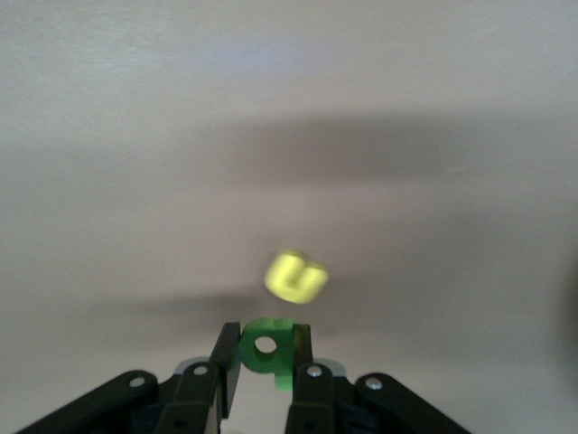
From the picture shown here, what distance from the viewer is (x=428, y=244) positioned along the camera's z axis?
7.21 inches

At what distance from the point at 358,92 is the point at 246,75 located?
5.1 cm

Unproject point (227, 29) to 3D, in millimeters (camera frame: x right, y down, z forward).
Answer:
(-28, -81, 149)

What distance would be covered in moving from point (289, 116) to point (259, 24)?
0.040 m

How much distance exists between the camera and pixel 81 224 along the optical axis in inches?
6.90

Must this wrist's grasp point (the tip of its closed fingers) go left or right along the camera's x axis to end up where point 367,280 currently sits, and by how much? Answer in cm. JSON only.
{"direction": "right", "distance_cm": 5.2}

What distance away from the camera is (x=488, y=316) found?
19.8 cm

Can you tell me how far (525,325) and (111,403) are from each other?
0.213 metres

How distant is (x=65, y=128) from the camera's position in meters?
0.161

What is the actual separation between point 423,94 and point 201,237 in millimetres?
127

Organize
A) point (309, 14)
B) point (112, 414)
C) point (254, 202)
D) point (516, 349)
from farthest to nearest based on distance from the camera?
point (516, 349), point (254, 202), point (309, 14), point (112, 414)

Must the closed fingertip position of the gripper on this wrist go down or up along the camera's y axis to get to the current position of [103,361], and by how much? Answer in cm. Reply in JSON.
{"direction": "down", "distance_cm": 2.3}

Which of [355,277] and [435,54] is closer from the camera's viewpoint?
[435,54]

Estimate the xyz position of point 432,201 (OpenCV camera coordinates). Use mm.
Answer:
(71, -9, 176)

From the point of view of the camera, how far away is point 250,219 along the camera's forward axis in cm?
17.6

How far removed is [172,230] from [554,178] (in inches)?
7.62

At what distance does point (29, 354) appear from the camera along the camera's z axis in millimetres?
199

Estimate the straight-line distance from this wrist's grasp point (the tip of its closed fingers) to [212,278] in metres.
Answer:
0.047

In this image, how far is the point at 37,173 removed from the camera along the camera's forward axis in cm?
16.7

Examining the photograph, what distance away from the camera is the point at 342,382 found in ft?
0.390

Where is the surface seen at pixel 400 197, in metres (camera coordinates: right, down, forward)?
(0.055, -0.010, 0.175)

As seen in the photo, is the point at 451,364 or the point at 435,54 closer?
the point at 435,54

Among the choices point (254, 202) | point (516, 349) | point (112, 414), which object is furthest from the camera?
point (516, 349)

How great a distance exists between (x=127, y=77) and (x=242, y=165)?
63mm

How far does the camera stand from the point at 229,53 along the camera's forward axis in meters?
0.153

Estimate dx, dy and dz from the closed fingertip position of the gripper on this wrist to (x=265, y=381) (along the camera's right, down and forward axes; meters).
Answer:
(-0.004, 0.038, 0.045)

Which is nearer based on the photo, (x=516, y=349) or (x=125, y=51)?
(x=125, y=51)
